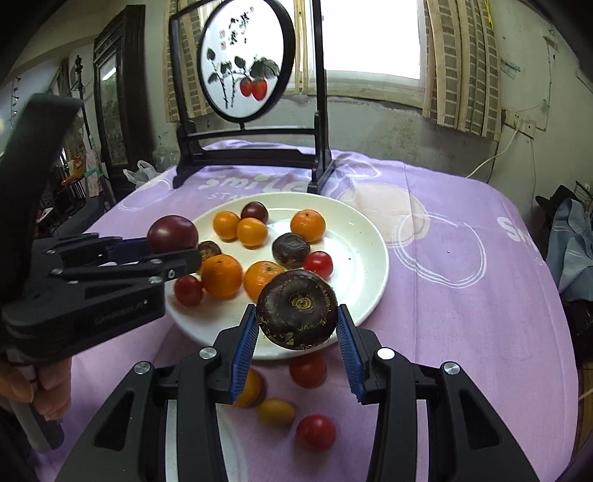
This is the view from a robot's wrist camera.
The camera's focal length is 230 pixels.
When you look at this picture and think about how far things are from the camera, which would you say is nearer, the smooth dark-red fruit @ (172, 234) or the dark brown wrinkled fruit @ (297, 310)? the dark brown wrinkled fruit
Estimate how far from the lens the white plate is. 0.274 m
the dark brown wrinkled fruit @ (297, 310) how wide 0.041 m
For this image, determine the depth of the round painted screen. 0.305 m
